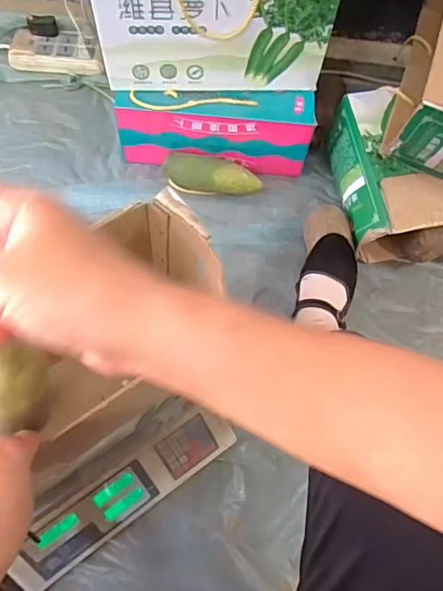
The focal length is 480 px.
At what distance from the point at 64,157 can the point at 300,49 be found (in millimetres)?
473

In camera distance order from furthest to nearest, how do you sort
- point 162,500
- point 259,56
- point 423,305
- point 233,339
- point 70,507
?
point 423,305 > point 259,56 > point 162,500 > point 70,507 > point 233,339

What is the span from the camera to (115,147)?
933 mm

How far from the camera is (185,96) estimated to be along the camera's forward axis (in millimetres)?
805

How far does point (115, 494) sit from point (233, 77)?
66.3cm

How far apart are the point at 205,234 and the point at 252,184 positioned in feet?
1.440

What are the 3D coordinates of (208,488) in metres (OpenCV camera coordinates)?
(-0.018, 0.278, 0.686)

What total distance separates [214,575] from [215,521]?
68 mm

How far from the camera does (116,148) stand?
0.932 meters

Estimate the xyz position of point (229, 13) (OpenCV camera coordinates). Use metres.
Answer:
(0.011, -0.409, 0.689)

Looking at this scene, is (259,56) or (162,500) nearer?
(162,500)

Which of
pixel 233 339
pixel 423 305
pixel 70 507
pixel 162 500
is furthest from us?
pixel 423 305

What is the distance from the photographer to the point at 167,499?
2.240ft

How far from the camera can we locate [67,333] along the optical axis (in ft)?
0.635

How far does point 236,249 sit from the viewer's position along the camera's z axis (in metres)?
0.849

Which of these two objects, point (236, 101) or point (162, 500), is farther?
point (236, 101)

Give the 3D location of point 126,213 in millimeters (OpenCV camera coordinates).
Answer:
(-89, -77, 445)

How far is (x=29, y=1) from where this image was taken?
1007 millimetres

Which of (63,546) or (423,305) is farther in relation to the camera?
(423,305)

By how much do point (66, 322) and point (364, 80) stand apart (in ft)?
3.451

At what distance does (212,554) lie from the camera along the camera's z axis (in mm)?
665

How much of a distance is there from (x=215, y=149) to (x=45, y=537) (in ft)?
2.206

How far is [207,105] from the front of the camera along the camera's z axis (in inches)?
30.98
